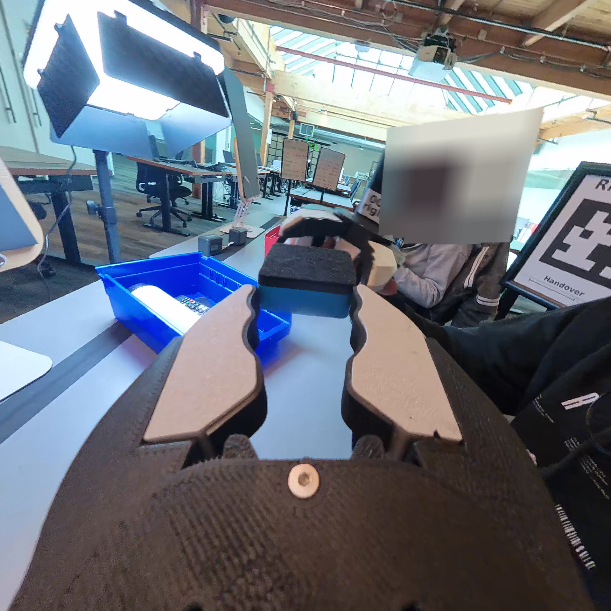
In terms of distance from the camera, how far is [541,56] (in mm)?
3673

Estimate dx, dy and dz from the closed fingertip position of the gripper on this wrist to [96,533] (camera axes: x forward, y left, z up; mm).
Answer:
(-99, 37, -50)

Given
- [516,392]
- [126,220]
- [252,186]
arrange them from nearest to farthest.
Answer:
[516,392] → [252,186] → [126,220]

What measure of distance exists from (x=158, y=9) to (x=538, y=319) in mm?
665

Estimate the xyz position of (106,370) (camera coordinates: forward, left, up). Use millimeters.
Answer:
(391, 303, -100)

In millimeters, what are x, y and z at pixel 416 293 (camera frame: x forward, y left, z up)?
(1043, -450, 47)

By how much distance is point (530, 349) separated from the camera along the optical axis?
35.7cm

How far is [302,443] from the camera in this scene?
1.148 ft

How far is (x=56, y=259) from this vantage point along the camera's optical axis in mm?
2071

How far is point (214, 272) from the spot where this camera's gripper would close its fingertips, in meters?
0.501

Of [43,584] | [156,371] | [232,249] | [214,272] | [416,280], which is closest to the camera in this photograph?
[43,584]

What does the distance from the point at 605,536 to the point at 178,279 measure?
2.348ft

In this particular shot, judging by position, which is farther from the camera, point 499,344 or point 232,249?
point 232,249

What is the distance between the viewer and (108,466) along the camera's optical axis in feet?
0.181

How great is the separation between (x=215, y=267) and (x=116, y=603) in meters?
0.598

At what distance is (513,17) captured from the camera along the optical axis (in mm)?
3534

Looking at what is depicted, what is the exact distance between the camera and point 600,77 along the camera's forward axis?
3.728 m

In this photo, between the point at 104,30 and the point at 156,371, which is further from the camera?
the point at 104,30

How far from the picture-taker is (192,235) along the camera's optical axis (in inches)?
129.74

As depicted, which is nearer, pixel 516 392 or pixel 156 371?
pixel 156 371

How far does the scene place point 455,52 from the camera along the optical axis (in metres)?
3.754

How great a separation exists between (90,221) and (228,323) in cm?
390.5

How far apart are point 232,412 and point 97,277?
245.8cm

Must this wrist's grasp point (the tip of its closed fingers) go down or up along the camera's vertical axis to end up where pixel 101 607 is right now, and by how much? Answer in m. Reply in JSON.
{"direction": "down", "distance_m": 0.052}

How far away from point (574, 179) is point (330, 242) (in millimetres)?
695

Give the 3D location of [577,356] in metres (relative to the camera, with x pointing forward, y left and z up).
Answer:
(0.317, -0.336, -0.063)

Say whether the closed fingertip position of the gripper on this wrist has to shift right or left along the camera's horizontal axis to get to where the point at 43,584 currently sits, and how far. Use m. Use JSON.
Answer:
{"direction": "left", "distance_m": 0.041}
